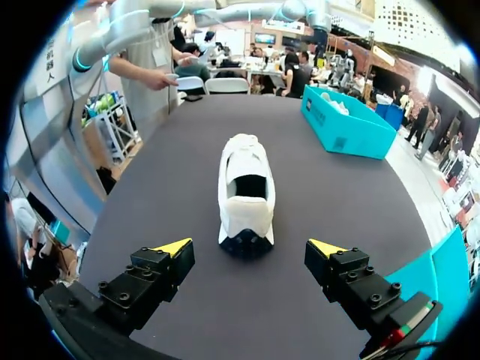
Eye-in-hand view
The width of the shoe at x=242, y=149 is 8.2 centimeters.
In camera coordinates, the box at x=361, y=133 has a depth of 40.2 centimeters.
